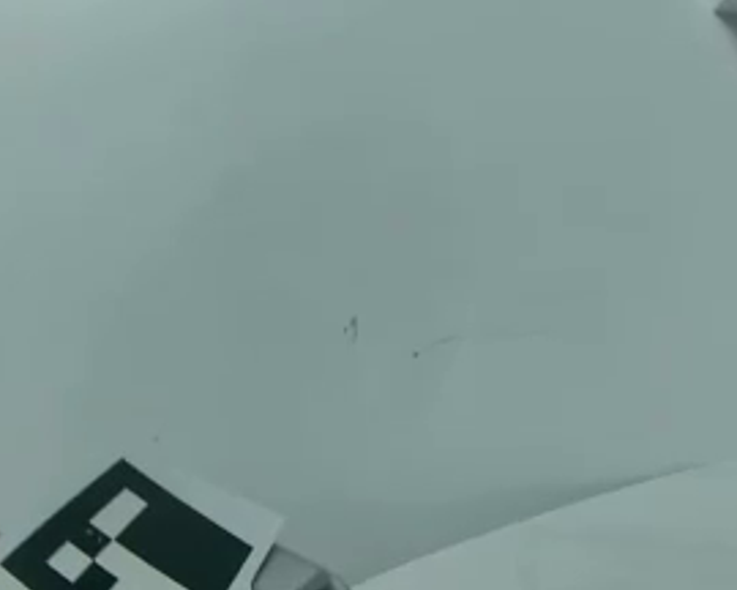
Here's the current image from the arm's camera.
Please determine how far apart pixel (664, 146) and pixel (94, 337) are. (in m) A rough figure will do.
0.63 metres
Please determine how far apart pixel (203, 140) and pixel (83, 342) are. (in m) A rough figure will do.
0.25 metres
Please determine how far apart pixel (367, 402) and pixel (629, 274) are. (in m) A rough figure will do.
0.28 metres
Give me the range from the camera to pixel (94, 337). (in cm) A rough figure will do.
44 centimetres
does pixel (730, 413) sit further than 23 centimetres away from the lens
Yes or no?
yes
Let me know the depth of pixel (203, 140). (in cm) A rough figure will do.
43 centimetres
